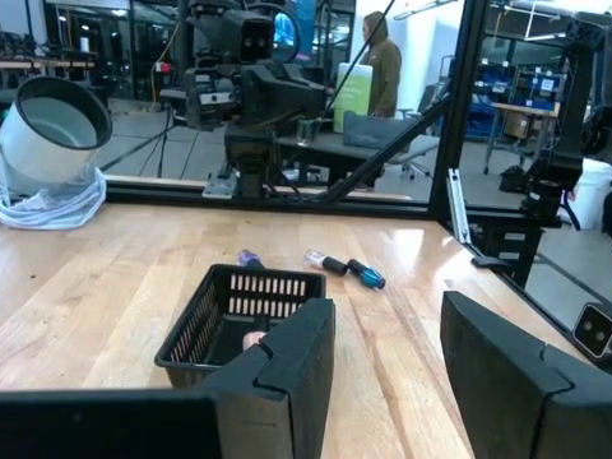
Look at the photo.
Q1. If you measured straight from the surface at column 15, row 47 to the surface at column 89, row 383 with a ruler, what would you get (cm)?
A1. 466.4 cm

Q2. If you measured straight from the surface at column 499, row 251 to the surface at column 15, row 196 with a ruler, what would you get (cm)?
A2. 83.2 cm

Q3. If you measured straight from the surface at column 170, row 319 to the surface at column 263, row 367 with a ruler, what would you get (cm)?
A3. 38.6 cm

Q4. Where along the depth axis is the surface at column 499, row 251, counting from the camera (cm)?
A4. 82.0 cm

Q5. distance camera the surface at column 15, row 47
Give it in cm.
A5. 394.2 cm

